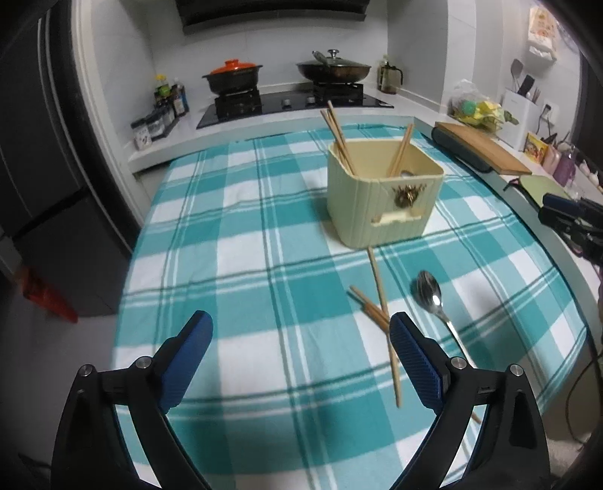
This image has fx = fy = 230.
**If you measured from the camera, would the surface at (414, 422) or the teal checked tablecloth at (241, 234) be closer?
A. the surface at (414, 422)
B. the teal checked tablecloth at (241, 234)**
A. the surface at (414, 422)

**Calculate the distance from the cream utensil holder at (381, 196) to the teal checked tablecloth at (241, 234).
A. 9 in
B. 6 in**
A. 9 in

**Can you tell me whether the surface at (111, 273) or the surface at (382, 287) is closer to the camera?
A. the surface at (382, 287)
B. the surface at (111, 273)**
A. the surface at (382, 287)

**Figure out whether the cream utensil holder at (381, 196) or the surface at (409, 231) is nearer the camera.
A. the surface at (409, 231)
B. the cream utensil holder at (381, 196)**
B. the cream utensil holder at (381, 196)

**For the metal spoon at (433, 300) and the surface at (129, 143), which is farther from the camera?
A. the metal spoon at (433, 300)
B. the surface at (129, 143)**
B. the surface at (129, 143)

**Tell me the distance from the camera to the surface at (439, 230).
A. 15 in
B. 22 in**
A. 15 in

